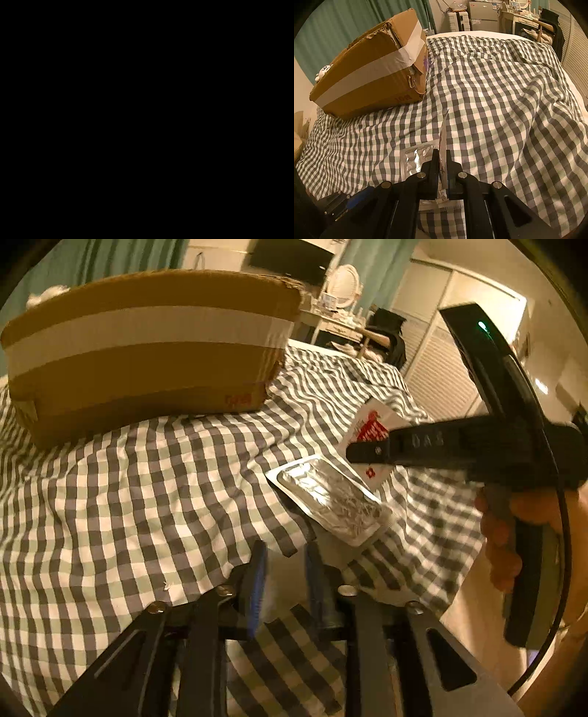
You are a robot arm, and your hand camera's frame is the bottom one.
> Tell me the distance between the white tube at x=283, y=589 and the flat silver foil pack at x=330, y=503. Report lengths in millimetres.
I'd say 77 mm.
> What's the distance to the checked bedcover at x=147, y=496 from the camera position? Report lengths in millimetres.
Roughly 139 mm from the viewpoint.
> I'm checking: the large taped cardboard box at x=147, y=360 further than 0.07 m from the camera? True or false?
true
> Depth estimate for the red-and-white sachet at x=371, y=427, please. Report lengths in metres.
That's 0.172 m.
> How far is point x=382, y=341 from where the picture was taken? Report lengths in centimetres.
About 126.2 cm from the camera.
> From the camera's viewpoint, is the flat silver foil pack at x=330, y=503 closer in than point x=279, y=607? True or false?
false
